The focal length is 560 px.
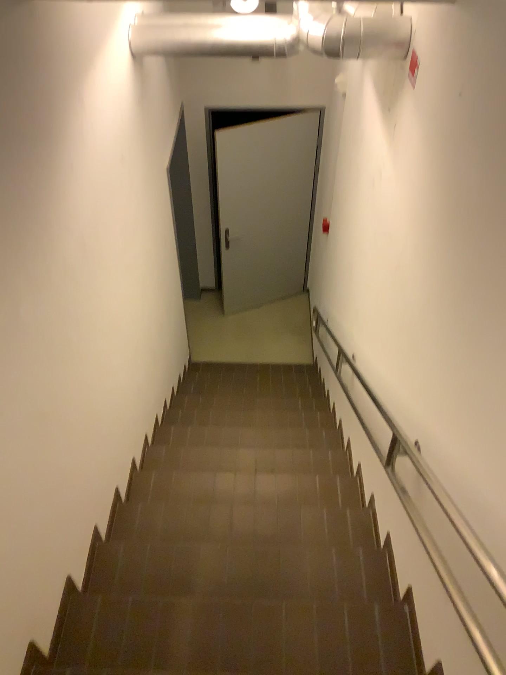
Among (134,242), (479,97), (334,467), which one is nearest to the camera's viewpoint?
(479,97)

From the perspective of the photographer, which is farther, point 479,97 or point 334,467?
point 334,467

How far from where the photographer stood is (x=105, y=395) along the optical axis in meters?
2.40

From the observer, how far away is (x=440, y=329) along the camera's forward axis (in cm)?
161

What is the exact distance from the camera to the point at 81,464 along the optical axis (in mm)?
2082

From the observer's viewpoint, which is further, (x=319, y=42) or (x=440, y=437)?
(x=319, y=42)

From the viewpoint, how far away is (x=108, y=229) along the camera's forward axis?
241 cm

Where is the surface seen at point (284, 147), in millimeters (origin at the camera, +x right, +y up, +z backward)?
(282, 1574, -4809)

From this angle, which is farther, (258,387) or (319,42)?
(258,387)

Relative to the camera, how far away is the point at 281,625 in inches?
73.1

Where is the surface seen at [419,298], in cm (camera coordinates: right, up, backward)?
(55, 11, -185)

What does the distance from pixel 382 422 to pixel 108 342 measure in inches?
48.4

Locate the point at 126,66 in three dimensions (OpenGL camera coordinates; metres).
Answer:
(-0.62, 1.30, -2.74)

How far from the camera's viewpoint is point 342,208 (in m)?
3.62

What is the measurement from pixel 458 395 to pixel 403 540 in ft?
2.53

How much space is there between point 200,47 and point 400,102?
3.56ft

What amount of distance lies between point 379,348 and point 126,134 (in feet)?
5.27

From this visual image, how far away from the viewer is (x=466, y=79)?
144cm

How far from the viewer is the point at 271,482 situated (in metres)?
2.94

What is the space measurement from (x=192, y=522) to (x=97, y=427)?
618 mm

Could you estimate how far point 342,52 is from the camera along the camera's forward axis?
2.10 meters

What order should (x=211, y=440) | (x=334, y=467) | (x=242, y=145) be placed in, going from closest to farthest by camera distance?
(x=334, y=467) → (x=211, y=440) → (x=242, y=145)

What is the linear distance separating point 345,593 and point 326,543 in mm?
315
